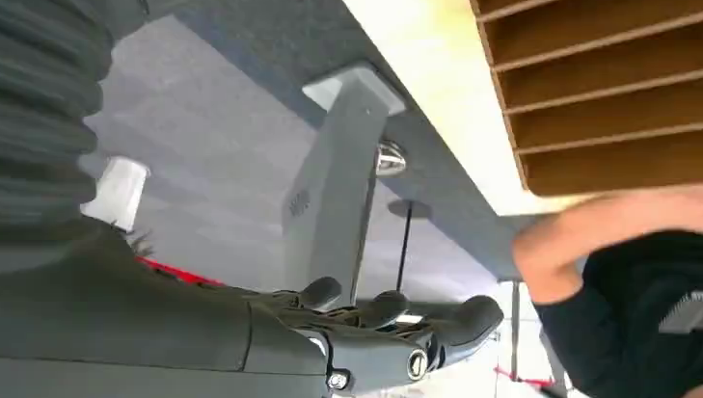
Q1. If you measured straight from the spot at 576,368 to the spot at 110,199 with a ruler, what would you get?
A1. 274.1 centimeters.

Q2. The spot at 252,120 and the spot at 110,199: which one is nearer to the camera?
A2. The spot at 252,120.

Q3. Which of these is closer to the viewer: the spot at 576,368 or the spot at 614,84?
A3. The spot at 614,84.

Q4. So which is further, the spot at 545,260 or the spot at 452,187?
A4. The spot at 452,187.

